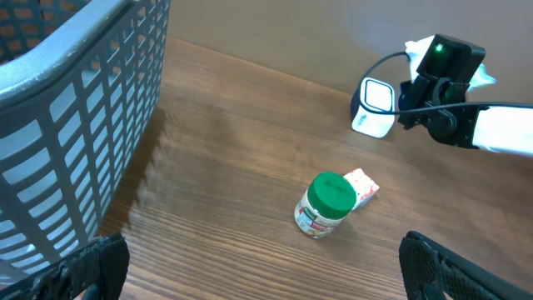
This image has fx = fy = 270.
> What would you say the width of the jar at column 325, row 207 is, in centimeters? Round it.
approximately 6 cm
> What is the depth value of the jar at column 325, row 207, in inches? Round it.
approximately 14 in
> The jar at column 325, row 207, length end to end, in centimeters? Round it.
approximately 10 cm
